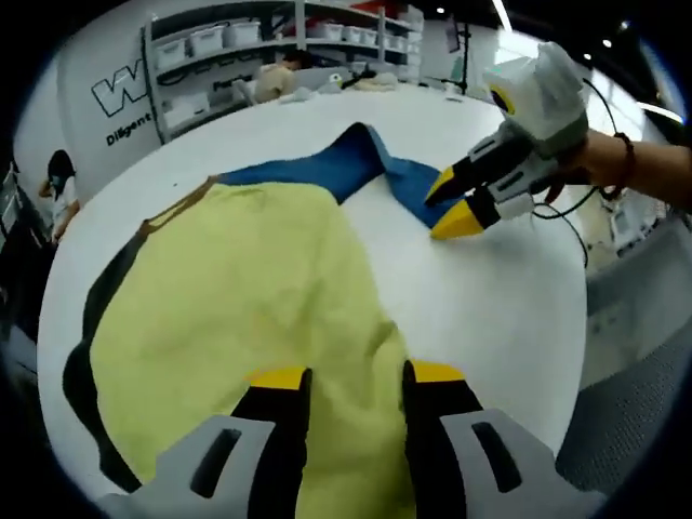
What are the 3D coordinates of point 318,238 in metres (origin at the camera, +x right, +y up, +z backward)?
(-0.027, 0.017, -0.190)

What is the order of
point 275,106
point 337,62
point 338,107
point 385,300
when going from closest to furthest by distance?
point 385,300 < point 338,107 < point 275,106 < point 337,62

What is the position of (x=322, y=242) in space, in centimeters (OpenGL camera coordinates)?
(-2.2, 1.3, -18.2)

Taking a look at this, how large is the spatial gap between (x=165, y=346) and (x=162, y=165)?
1.775 ft

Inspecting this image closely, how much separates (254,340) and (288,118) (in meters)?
0.609

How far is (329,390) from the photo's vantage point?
0.102 metres

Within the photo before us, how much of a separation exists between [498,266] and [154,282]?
32.4cm

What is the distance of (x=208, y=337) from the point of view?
0.131m

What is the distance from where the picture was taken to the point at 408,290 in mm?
164

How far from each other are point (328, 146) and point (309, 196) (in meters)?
0.138

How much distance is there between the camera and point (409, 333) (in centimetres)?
14.1

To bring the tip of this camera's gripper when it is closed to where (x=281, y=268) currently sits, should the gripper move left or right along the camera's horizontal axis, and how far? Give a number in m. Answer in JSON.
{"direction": "left", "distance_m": 0.050}

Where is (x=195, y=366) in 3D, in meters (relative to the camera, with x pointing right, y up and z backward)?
(-0.105, -0.072, -0.117)

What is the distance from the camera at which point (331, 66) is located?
2473 mm

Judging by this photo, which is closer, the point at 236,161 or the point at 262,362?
the point at 262,362

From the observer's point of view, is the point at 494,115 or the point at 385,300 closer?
the point at 385,300

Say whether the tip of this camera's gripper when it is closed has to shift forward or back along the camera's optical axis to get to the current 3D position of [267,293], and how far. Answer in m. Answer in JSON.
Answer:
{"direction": "forward", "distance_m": 0.030}

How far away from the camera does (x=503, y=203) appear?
0.144m

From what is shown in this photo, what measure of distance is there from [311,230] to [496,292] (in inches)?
6.54

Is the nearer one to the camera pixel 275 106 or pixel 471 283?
pixel 471 283

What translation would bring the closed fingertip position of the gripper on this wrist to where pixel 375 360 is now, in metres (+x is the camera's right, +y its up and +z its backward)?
(0.016, -0.003, 0.013)

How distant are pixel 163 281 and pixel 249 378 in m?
0.133

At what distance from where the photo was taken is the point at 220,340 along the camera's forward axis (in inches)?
5.15

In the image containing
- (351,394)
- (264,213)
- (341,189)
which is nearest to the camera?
(351,394)

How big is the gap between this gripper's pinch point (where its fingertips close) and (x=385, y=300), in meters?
0.049

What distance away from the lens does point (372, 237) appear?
20.2 cm

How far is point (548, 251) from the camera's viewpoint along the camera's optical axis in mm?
188
